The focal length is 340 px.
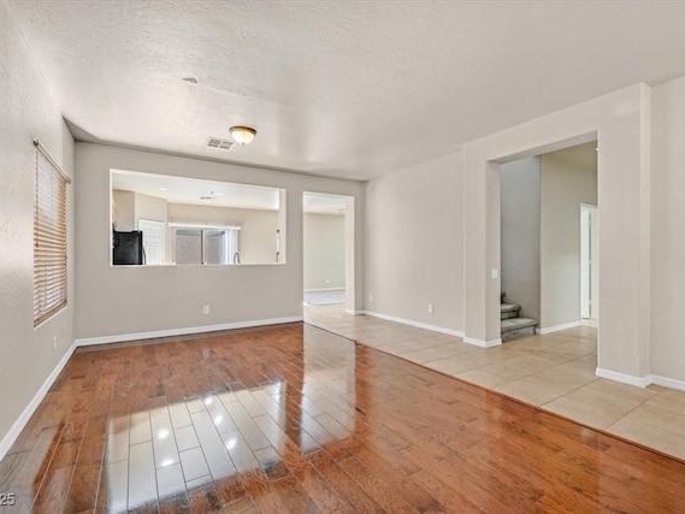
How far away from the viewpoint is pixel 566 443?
2.19 meters

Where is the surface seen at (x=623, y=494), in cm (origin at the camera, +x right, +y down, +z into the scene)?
(140, 118, 173)

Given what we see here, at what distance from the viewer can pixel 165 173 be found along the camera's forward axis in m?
4.94

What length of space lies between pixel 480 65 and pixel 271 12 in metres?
1.68

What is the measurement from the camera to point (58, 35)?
2260mm

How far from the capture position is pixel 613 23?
2.28 metres

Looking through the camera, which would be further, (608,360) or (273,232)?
(273,232)

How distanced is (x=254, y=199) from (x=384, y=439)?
23.4ft

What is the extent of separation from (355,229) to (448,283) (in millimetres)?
2384

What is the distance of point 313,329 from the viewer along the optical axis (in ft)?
18.2

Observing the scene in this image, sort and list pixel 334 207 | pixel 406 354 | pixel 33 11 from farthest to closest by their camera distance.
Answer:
pixel 334 207 → pixel 406 354 → pixel 33 11

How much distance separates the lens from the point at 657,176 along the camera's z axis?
322 cm

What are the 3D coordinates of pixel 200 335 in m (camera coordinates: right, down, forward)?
(-2.17, 1.19, 5.07)

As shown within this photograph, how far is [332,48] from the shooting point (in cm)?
248

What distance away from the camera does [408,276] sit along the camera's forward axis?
5.97 m

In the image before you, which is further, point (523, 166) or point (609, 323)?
point (523, 166)

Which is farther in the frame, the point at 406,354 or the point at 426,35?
the point at 406,354

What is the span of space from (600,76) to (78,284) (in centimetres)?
615

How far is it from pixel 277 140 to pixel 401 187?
2.62 m

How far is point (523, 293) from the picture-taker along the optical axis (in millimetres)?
5449

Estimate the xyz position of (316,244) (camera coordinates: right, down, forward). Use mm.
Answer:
(-899, -400, 11243)

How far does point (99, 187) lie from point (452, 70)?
454cm

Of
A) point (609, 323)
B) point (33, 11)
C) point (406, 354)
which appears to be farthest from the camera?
point (406, 354)
